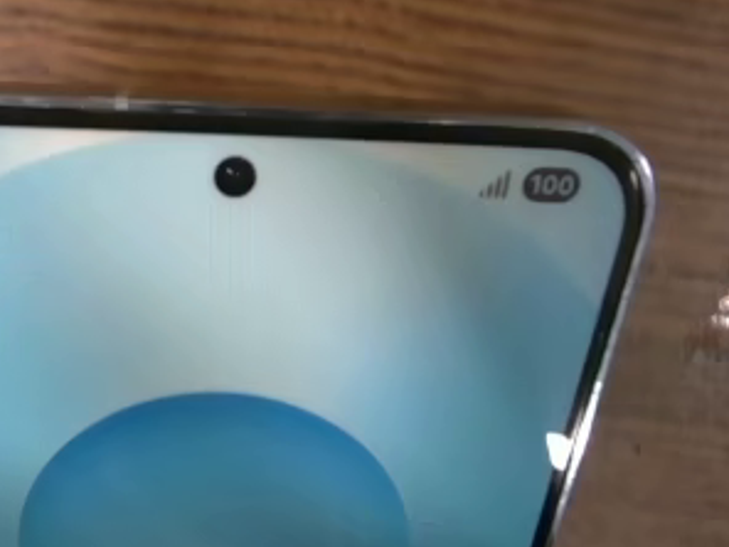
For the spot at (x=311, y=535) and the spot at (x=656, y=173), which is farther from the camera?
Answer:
spot at (x=656, y=173)
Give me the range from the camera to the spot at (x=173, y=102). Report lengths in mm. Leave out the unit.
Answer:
105
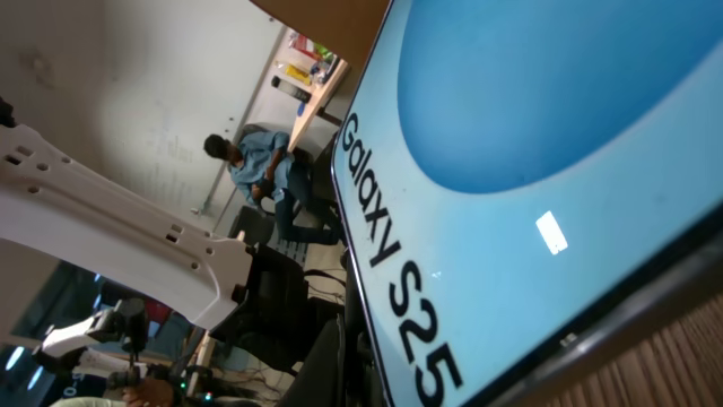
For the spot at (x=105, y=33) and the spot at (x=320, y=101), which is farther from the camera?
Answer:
spot at (x=105, y=33)
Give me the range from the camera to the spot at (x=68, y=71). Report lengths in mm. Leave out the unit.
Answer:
2465
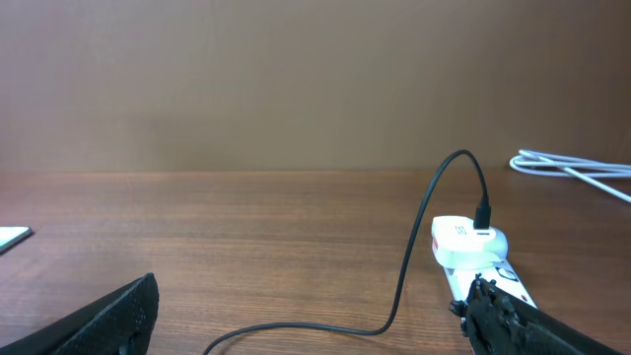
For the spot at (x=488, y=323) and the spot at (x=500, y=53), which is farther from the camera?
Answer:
spot at (x=500, y=53)
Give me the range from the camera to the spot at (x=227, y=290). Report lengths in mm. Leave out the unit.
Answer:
353
